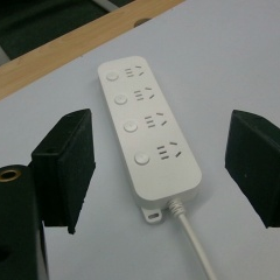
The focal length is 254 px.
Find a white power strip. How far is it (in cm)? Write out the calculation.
Pixel: (148, 134)
Edge pixels: (119, 143), (173, 116)
Span in pixels = √((173 - 119)² + (143 - 116)²) = 60 px
Actual span ≈ 6.9 cm
Depth = focal length × actual span / span in pixels = 254 × 6.9 / 60 = 29.2 cm
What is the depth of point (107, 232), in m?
0.25
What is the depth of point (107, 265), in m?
0.23
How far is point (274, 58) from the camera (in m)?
0.38
